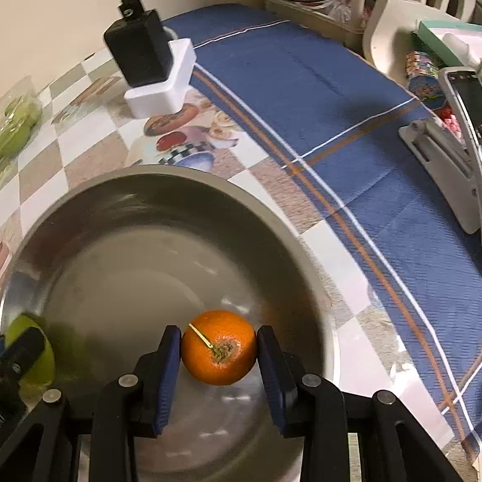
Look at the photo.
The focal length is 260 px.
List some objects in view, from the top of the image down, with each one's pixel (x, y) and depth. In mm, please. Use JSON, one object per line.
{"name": "white power strip", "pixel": [167, 97], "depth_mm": 186}
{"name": "small orange fruit", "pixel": [232, 354], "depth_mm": 109}

